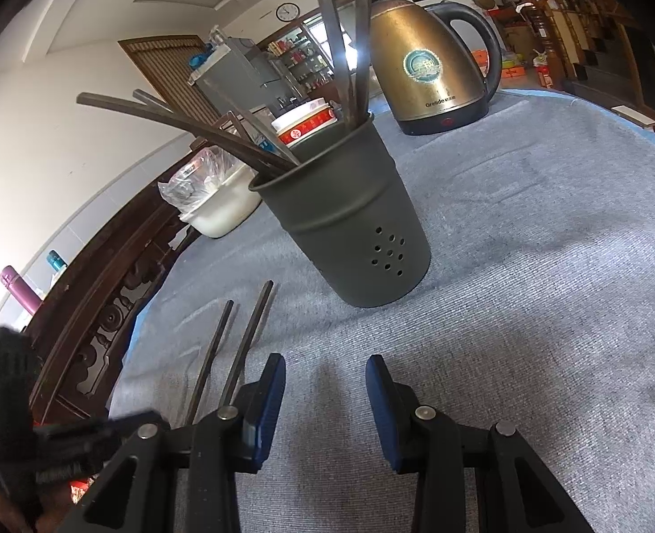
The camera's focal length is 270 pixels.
Relative to the camera, the dark green holder at 354,228 sits at a depth of 135 millimetres.
Along the depth axis, the surface at 187,158 lies beyond the surface at 472,225 by 544 millimetres.
The distance between the lens and the gold kettle at 429,77 is 278 millimetres.
The range from the camera to the surface at 509,249 is 140 millimetres.
The distance from the camera to the surface at 159,311 is 417 millimetres.
Of the surface at 516,299 and the surface at 175,191, the one with the larger depth is the surface at 175,191.
